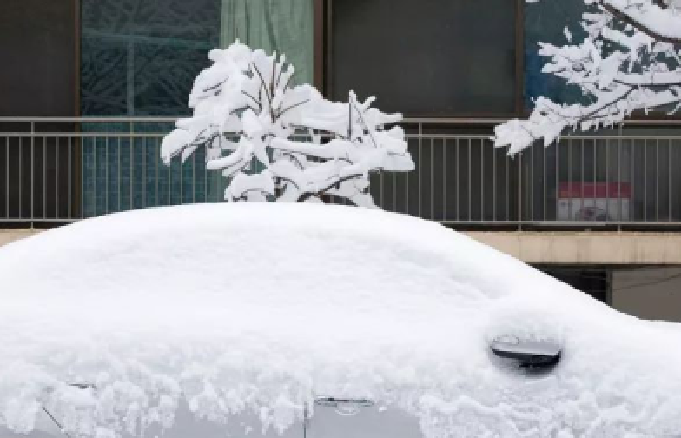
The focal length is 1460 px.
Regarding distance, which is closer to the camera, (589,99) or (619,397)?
(619,397)

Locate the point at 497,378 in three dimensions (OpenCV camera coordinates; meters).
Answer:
(0.61, 0.62, 5.71)

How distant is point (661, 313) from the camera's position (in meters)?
15.7

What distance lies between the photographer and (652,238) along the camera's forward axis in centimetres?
1407

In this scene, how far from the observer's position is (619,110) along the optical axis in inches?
392

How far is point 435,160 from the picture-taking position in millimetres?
14524

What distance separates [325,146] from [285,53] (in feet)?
14.5

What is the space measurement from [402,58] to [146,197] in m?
2.90

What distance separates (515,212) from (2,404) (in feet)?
30.7

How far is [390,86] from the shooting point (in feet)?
47.9

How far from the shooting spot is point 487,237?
14180 millimetres

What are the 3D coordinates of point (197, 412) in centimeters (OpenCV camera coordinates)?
(-55, 75, 564)

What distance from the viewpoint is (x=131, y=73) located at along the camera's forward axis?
578 inches

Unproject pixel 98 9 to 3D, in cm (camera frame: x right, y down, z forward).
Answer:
(-242, -209, 1467)

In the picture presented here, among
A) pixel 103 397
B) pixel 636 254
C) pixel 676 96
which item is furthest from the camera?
pixel 636 254

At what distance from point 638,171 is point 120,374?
31.4ft

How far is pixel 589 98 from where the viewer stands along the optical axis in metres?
14.4

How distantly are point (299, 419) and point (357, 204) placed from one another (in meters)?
5.01

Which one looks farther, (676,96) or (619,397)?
(676,96)

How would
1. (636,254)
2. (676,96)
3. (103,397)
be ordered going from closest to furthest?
1. (103,397)
2. (676,96)
3. (636,254)

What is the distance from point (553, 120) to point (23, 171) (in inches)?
259

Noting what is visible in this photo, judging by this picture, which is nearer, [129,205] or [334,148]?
[334,148]

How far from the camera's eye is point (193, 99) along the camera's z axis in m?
11.0
